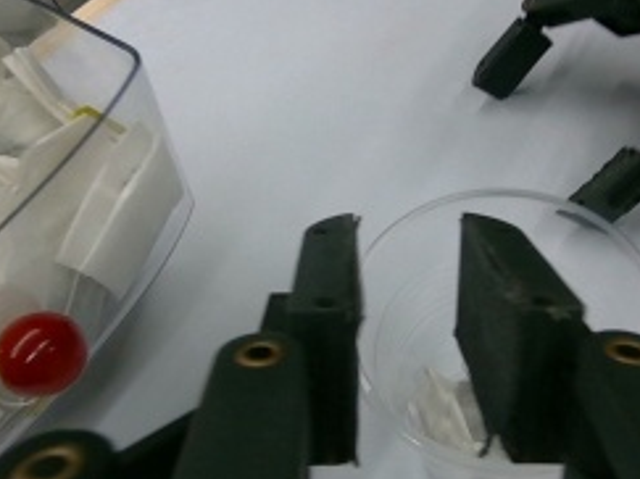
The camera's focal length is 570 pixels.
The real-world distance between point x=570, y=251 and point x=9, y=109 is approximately 211 mm.
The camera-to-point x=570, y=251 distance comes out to 237 mm.
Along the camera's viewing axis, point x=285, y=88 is 352 mm out.
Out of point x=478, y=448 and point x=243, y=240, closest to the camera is point x=478, y=448.
